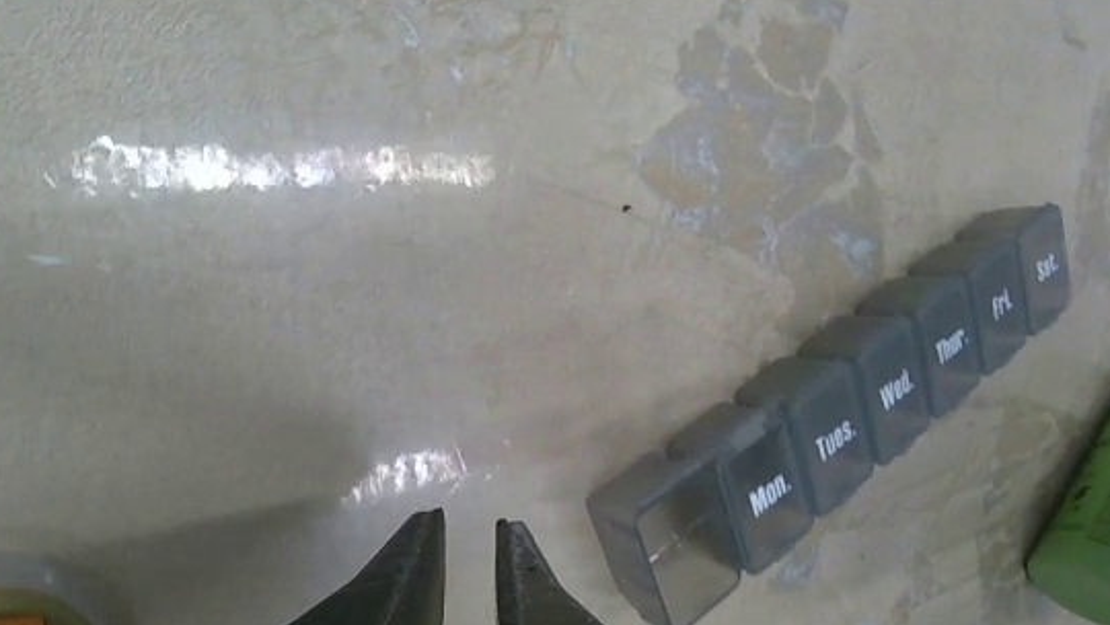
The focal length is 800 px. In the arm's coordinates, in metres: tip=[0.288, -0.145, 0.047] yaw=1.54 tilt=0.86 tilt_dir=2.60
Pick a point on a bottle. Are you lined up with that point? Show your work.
Bottle: at (1096, 554)
Going straight down, the gripper lands at: (394, 498)
Offset right in the picture ≈ 0.281 m
Offset up in the picture ≈ -0.049 m
Picture right, in the arm's axes = (cos(yaw), sin(yaw)) = (cos(1.54), sin(1.54)) = (0.031, 1.000)
Picture up, in the arm's axes = (-sin(yaw), cos(yaw)) = (-1.000, 0.031)
Move = offset right × picture right + offset up × picture up = 0.281 × (0.031, 1.000) + (-0.049) × (-1.000, 0.031) = (0.058, 0.279) m
New position = tip + move = (0.288, -0.145) + (0.058, 0.279) = (0.346, 0.134) m
Length of the move = √(0.058² + 0.279²) = 0.285 m
Lined up (within 0.02 m)? 0.285 ≥ 0.02, so no
